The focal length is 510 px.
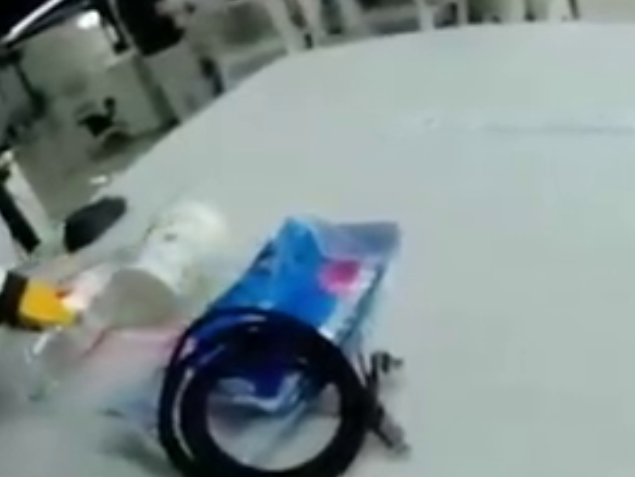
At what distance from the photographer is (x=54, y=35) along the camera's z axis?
14.034ft

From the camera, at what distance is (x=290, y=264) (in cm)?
32.8

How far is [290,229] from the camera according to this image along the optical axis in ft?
1.13

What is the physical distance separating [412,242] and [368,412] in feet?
0.56

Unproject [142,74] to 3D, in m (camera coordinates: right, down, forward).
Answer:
(-1.375, -1.374, 3.865)

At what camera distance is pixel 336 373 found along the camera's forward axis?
265 mm

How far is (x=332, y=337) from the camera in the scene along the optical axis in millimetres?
298

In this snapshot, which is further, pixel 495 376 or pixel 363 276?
pixel 363 276

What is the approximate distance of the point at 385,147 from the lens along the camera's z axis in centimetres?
56.1

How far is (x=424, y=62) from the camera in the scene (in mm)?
838

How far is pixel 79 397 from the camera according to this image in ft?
1.14

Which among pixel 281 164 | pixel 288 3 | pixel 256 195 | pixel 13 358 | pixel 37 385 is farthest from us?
pixel 288 3

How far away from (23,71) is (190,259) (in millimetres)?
5166

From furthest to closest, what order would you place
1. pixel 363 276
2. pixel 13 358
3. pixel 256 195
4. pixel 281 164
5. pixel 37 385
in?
pixel 281 164, pixel 256 195, pixel 13 358, pixel 37 385, pixel 363 276

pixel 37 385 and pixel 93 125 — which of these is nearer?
pixel 37 385

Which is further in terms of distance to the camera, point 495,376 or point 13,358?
point 13,358

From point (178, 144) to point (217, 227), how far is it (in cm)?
47.4

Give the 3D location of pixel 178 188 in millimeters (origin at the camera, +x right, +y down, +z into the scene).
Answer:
(-178, -68, 654)

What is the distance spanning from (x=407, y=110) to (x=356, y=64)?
0.36 metres

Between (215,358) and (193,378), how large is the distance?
0.02m

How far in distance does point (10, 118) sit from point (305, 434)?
17.696ft

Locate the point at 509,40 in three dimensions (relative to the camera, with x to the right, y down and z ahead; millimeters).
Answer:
(350, -375, 854)

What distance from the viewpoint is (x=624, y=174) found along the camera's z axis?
39.0 cm
